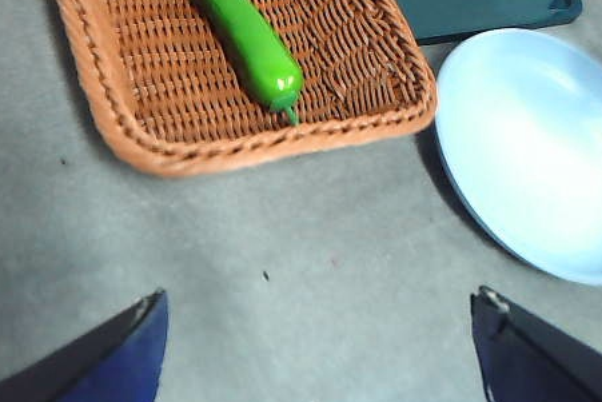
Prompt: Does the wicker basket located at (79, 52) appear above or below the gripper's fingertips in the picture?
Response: Above.

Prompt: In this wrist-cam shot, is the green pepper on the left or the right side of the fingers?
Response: Left.

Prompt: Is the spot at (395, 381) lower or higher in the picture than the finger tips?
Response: Lower.

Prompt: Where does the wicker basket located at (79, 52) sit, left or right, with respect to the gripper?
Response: Left.

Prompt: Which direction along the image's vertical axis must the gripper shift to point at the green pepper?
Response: Up.

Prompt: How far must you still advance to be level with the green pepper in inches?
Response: Approximately 10.7 in.

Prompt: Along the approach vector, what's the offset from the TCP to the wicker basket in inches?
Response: Approximately 7.2 in.

